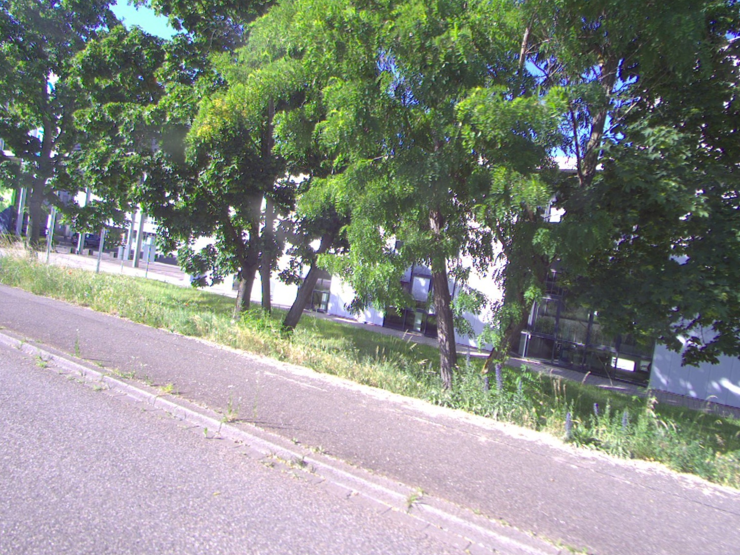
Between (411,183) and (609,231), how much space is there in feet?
8.99

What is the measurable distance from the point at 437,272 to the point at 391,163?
2832 millimetres

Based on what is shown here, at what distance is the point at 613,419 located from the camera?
41.3ft

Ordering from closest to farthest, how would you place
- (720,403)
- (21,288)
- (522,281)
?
(522,281) < (21,288) < (720,403)

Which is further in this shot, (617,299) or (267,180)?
(267,180)

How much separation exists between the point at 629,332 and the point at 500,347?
2.11m

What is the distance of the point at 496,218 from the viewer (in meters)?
4.97

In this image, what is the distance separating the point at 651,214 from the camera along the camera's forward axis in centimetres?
536

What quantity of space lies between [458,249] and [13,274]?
41.7ft

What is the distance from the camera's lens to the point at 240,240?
14.1 m

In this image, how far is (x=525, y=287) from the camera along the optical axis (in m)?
6.87

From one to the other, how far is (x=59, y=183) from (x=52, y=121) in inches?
92.4

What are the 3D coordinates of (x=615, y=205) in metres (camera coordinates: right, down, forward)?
(2.85, -0.80, 5.54)

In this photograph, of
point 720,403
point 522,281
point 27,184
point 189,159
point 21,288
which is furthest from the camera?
point 27,184

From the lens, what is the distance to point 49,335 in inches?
292

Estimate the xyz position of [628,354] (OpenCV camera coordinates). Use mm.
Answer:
(11995, 3410, 22038)

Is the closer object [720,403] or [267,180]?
[267,180]

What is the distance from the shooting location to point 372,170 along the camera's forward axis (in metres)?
6.59

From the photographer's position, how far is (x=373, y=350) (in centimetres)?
1698

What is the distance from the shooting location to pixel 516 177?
4548 millimetres

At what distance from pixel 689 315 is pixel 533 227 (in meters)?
2.32

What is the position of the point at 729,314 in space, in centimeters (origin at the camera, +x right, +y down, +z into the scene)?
(401, 40, 527)

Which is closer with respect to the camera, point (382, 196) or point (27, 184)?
point (382, 196)
